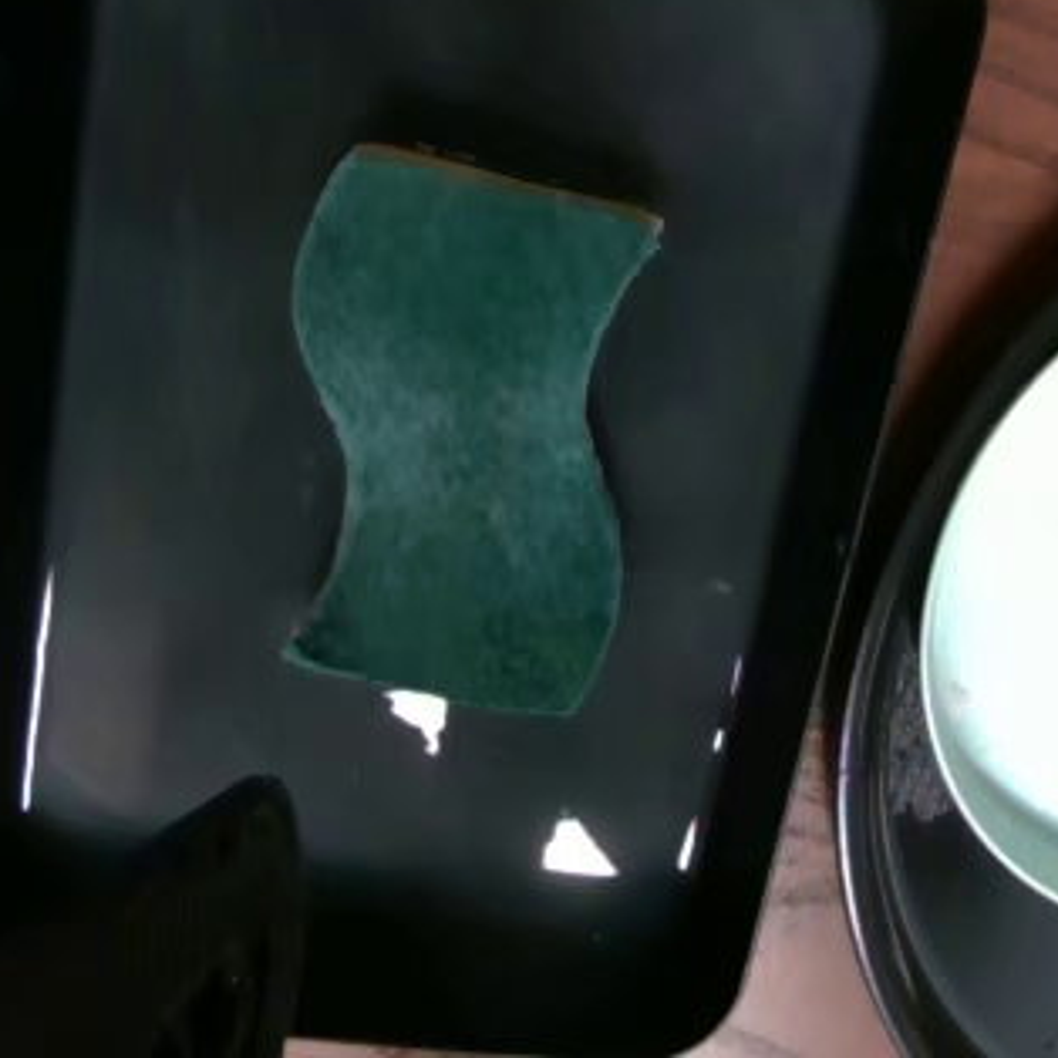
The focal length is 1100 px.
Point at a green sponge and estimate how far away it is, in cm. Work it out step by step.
Position in the image: (463, 271)
Edges: (430, 692), (485, 172)
Size in the image = √((485 − 430)² + (692 − 172)²) = 523 px
Actual size ≈ 11.1 cm
Distance = focal length × actual size ÷ size in the image = 1100 × 11.1 ÷ 523 = 23.3 cm
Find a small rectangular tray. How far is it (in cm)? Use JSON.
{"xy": [237, 8], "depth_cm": 23.1}
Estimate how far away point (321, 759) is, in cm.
27.4
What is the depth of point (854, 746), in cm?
27.5
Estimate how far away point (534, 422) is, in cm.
23.4
